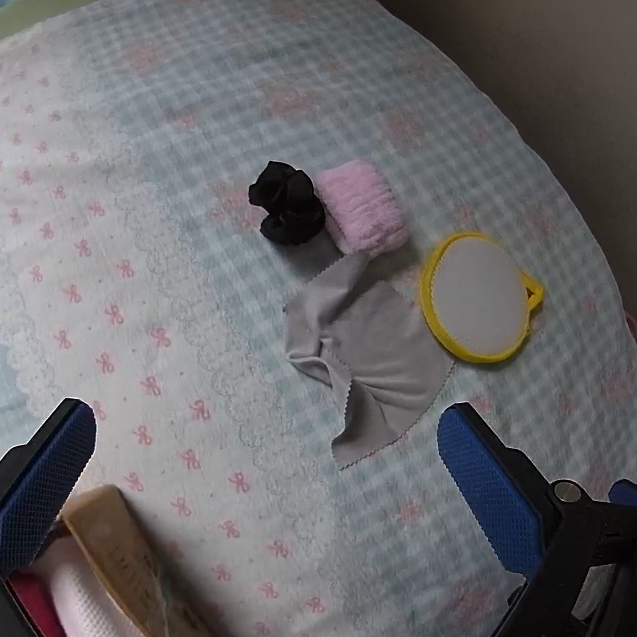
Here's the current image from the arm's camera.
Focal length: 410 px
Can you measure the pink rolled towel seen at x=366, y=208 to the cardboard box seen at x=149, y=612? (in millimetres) 305 millimetres
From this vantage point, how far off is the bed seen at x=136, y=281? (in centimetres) 30.5 centimetres
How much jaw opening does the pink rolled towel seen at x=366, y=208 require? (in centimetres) 5.5 centimetres
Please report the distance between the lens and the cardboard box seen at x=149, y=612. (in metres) 0.174 metres
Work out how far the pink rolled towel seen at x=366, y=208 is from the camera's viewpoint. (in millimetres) 287 millimetres
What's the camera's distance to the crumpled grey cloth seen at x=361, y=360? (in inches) 11.8 inches
